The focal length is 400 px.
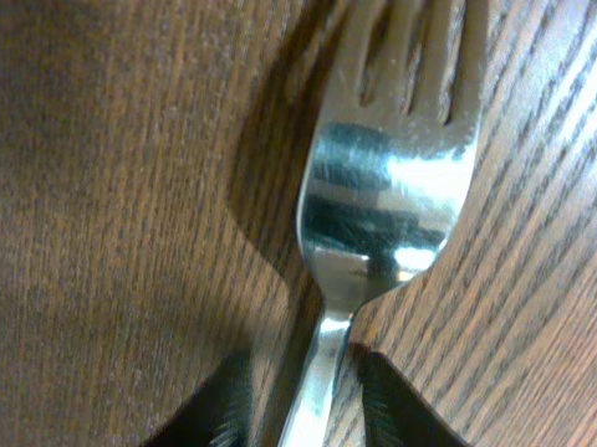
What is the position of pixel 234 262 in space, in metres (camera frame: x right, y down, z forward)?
(-0.014, 0.008, 0.088)

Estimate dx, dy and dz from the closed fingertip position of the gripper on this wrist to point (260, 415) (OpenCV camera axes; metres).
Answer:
(-0.011, 0.014, 0.007)

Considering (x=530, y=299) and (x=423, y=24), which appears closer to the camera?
(x=423, y=24)

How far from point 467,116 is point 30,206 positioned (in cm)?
8.6

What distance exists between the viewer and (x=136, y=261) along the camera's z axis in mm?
87

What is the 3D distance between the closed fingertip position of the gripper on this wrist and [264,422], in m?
0.020

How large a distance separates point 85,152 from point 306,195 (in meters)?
0.046

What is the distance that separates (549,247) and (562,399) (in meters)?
0.044

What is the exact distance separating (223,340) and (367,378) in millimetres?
34

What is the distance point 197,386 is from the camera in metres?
0.099

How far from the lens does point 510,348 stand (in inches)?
3.75

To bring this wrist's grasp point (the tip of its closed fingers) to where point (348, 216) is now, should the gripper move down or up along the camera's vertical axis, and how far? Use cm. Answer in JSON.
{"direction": "up", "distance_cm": 3.6}

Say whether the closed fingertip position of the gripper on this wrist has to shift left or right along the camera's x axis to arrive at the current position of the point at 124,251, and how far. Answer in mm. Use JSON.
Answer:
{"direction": "left", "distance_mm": 38}

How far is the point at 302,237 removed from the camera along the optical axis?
0.069m

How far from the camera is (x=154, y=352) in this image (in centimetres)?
9.5

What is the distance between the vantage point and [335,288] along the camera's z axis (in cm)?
7.5

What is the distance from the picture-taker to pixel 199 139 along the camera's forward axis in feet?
0.259

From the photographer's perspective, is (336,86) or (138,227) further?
(138,227)

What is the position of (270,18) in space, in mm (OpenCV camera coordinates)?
(-5, -37, 72)

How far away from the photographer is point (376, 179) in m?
0.065

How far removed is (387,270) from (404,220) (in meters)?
0.010

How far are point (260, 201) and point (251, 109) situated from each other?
18 millimetres

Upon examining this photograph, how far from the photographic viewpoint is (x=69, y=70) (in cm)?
7.5

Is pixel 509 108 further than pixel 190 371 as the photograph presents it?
No

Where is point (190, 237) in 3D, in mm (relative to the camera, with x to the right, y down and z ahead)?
(-23, 3, 86)
